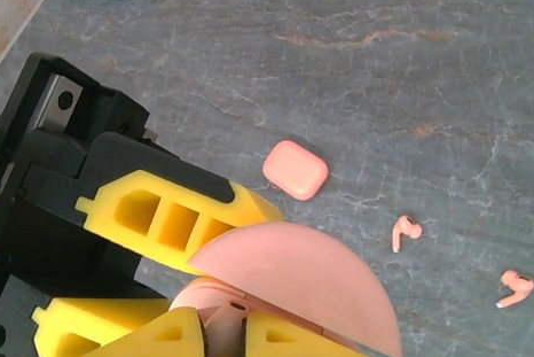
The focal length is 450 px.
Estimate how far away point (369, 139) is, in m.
0.430
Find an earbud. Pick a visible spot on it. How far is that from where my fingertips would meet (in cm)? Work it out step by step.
Where the fingertips would meet: pixel (229, 334), depth ≈ 9.3 cm
Earbud: pixel (405, 226), depth ≈ 38.9 cm
Ahead = object depth - fingertip depth = 38.9 - 9.3 = 29.6 cm
Right of the fingertips ≈ 15.4 cm
Down from the fingertips ≈ 1.7 cm
Distance = sqrt(ahead^2 + right^2 + down^2) = sqrt(29.6^2 + 15.4^2 + 1.7^2) = 33.4 cm
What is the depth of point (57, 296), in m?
0.120
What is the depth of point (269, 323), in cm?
8.4
